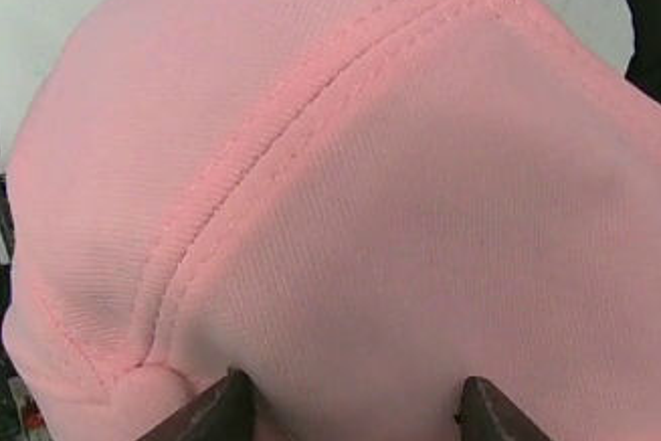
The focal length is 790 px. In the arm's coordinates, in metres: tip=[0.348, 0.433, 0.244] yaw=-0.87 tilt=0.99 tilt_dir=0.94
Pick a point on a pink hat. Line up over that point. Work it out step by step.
Pink hat: pixel (322, 162)
Going straight down, the gripper lands at: (355, 395)
Gap right in the image: about 0.002 m
Gap up in the image: about 0.041 m
Image right, in the arm's axes = (cos(yaw), sin(yaw)) = (cos(-0.87), sin(-0.87)) = (0.645, -0.764)
Image up, in the arm's axes = (-sin(yaw), cos(yaw)) = (0.764, 0.645)
Move = gap right * image right + gap up * image up = 0.002 * (0.645, -0.764) + 0.041 * (0.764, 0.645) = (0.033, 0.025) m
New position = tip + move = (0.348, 0.433) + (0.033, 0.025) = (0.381, 0.458) m
Length of the move = sqrt(0.033^2 + 0.025^2) = 0.041 m
Lined up before the move (within 0.02 m)? 0.041 >= 0.02, so no
